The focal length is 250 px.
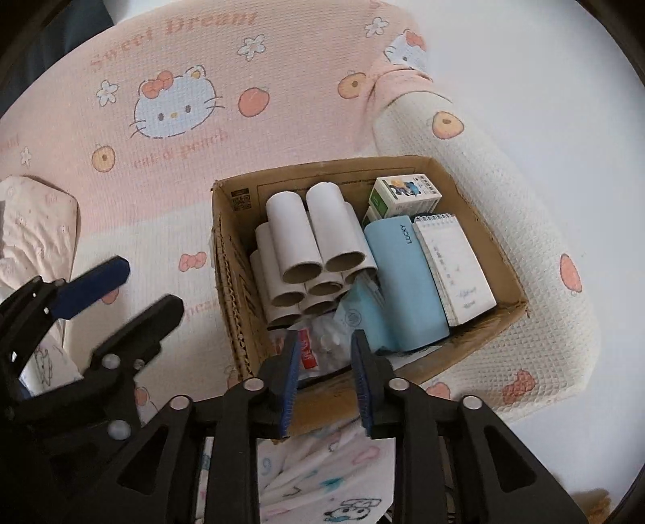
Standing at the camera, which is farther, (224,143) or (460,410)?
(224,143)

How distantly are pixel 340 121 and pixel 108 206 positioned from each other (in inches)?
24.19

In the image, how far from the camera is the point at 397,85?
1.285 feet

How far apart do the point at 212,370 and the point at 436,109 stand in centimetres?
59.5

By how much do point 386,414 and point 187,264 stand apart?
1.526ft

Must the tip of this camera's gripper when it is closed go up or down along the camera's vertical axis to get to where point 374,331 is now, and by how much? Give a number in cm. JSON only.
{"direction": "down", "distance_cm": 3.3}

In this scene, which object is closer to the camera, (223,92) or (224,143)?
(223,92)

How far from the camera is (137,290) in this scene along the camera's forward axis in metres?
0.410

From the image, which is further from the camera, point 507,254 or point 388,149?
point 388,149

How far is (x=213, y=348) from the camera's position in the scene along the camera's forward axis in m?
0.370

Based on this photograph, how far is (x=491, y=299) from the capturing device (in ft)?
0.847

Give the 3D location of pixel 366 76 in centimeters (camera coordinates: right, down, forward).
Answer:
(10.9, -43.2, 42.1)

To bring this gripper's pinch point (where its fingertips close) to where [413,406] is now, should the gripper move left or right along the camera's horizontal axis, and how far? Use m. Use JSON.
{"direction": "right", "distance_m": 0.030}

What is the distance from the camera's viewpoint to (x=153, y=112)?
369mm

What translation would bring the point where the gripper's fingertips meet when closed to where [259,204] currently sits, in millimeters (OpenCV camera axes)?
(-65, -111, 136)

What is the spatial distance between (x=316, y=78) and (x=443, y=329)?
0.571 meters

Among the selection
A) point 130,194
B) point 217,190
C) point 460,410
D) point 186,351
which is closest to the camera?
point 460,410

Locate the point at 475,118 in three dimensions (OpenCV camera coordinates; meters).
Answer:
(0.271, -0.262, 0.303)

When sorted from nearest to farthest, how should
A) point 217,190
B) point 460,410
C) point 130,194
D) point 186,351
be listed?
point 460,410, point 217,190, point 186,351, point 130,194

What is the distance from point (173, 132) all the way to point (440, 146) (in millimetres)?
537

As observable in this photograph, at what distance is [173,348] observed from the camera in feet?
1.189

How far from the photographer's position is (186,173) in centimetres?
49.9

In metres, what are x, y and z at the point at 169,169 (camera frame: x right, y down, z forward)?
(-0.342, -0.239, 0.474)

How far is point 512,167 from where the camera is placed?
0.880 ft

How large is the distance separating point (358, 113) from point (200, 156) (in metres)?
0.368

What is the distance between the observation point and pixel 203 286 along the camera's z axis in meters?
0.416

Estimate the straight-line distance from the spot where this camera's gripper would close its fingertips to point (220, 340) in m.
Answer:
0.304
